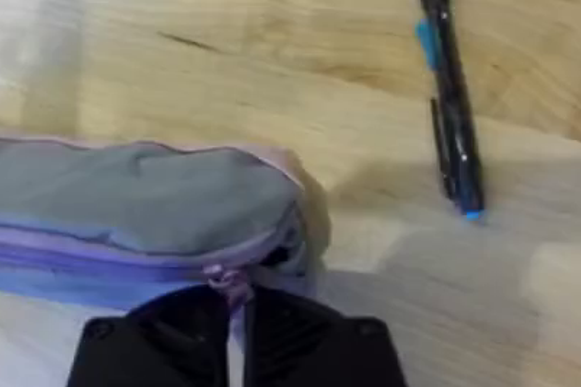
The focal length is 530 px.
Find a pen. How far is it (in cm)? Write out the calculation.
Location: (450, 103)
Opposite edges: (431, 111), (469, 104)
Size in the image = √((469 − 431)² + (111 − 104)²) = 39 px
True size ≈ 1.7 cm
Distance from the camera = focal length × true size ÷ size in the image = 530 × 1.7 ÷ 39 = 23.1 cm
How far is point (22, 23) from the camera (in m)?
0.296
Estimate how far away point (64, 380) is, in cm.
30.3
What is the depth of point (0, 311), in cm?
31.1
